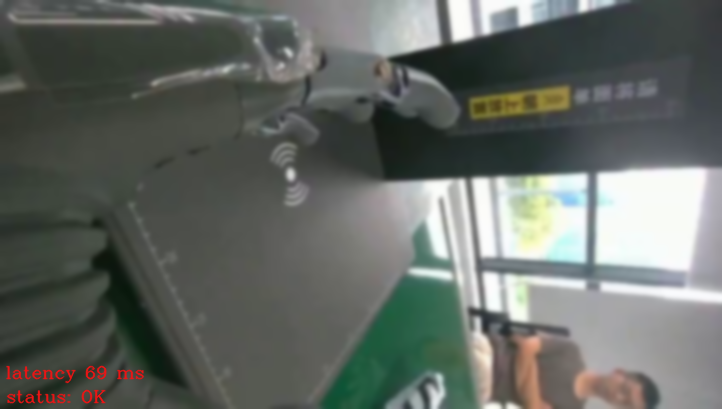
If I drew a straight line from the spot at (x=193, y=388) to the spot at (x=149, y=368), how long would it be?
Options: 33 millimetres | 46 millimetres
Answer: 33 millimetres
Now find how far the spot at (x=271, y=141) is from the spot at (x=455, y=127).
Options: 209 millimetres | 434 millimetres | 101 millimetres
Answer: 209 millimetres
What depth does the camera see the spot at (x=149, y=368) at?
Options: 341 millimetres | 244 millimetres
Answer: 244 millimetres
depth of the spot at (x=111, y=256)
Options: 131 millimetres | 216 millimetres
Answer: 216 millimetres
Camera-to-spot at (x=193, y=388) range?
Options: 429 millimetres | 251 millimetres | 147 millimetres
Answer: 251 millimetres
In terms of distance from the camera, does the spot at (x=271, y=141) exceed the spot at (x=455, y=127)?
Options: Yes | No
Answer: No
